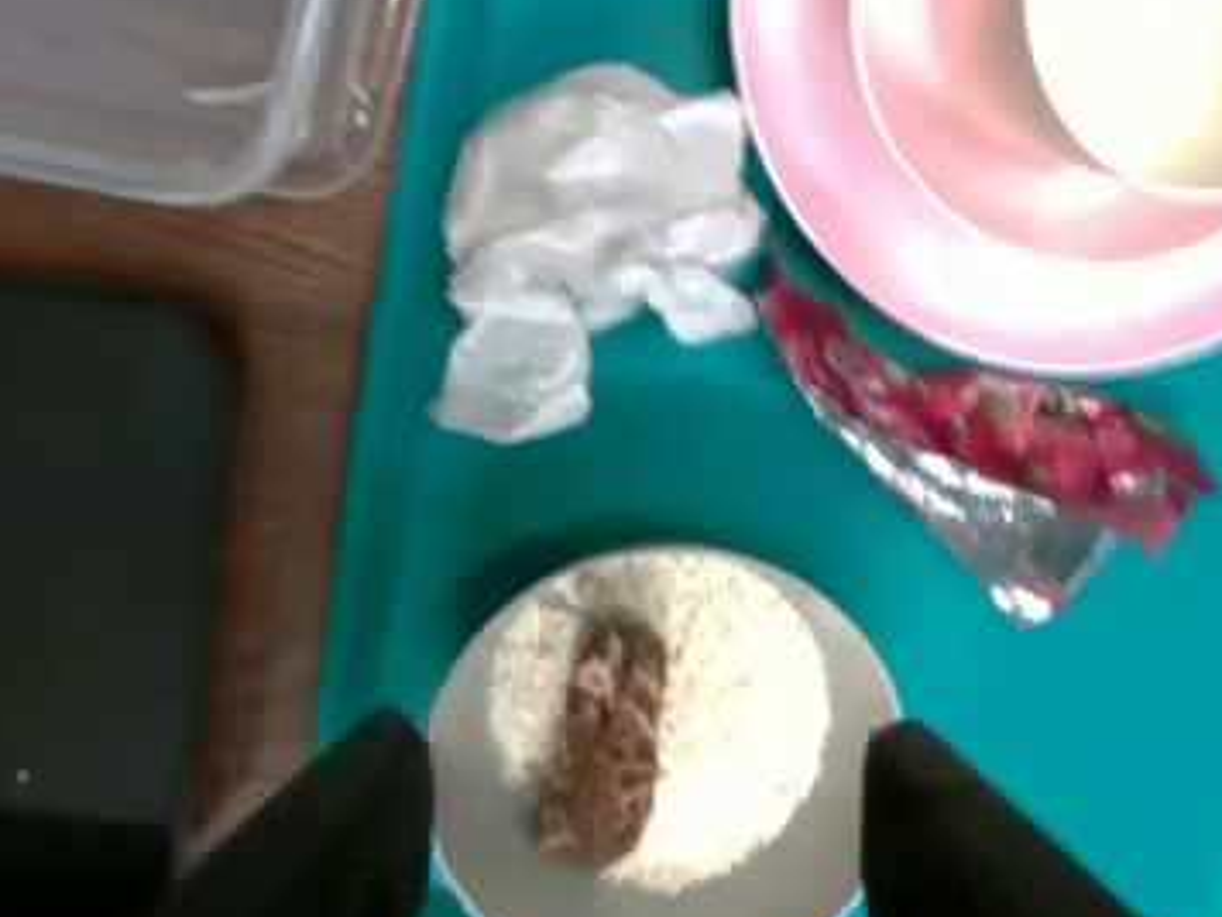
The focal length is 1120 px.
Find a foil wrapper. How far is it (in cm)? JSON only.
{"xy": [993, 455], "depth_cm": 28.3}
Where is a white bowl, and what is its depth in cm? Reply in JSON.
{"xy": [468, 698], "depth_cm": 29.9}
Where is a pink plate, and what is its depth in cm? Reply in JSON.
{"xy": [928, 300], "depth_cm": 28.4}
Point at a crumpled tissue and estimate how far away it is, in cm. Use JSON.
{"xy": [578, 235], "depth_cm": 24.8}
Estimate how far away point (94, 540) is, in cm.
29.9
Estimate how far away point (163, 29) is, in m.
0.28
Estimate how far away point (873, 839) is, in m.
0.09
